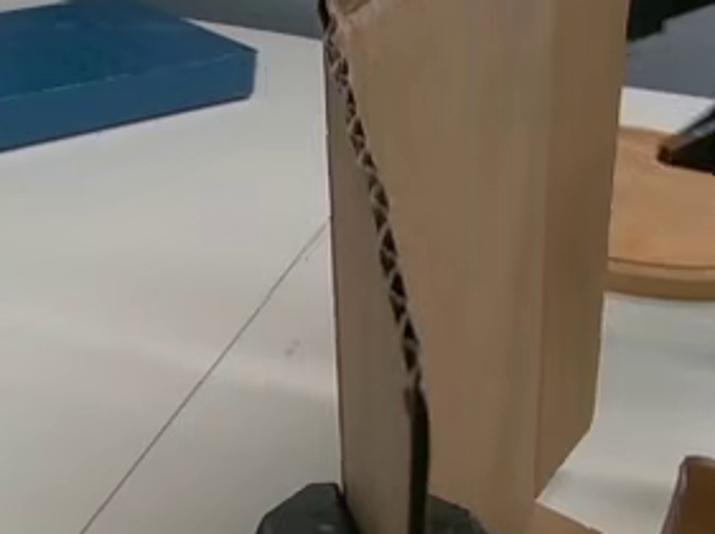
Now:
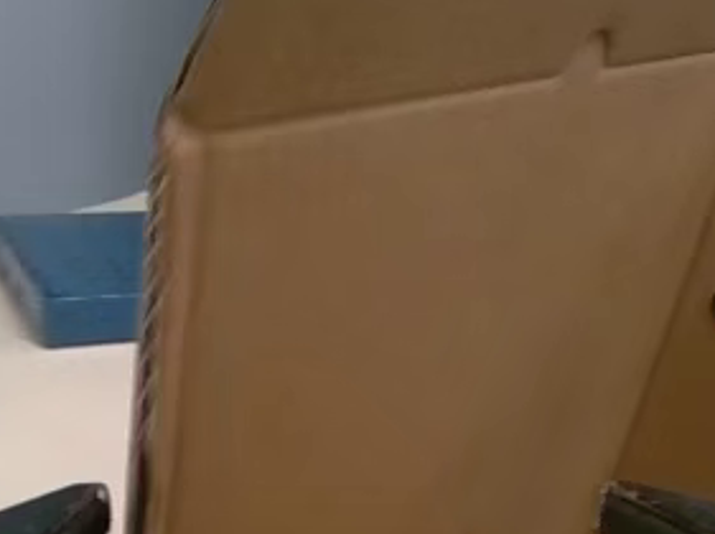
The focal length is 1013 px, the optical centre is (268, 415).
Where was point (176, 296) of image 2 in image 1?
moved
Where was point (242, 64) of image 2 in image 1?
moved
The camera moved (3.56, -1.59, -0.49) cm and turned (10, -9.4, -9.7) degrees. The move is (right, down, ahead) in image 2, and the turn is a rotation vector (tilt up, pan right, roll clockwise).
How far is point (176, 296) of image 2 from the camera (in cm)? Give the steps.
Same point in image 1: it moved, so can't triangulate
Depth ≈ 9.2 cm
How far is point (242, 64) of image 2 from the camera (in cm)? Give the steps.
Same point in image 1: it moved, so can't triangulate
Depth ≈ 8.6 cm
